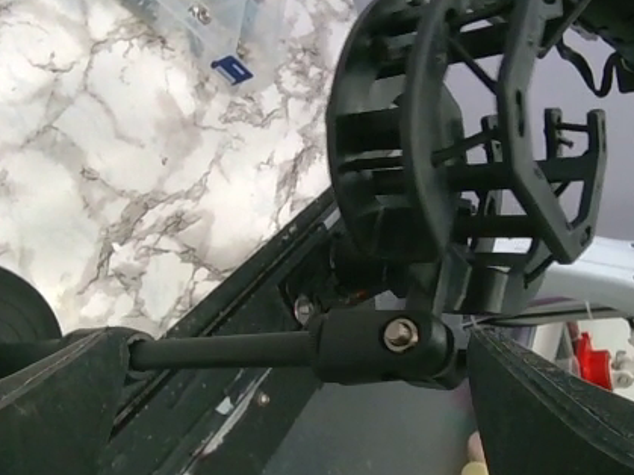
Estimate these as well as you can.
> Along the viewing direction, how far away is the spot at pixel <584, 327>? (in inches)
roughly 61.3 in
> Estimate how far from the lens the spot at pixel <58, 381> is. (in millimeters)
roughly 109 mm
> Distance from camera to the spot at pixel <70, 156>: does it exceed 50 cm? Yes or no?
no
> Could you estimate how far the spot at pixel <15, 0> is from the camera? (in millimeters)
roughly 374 mm
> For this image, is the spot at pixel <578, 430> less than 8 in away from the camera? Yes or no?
yes
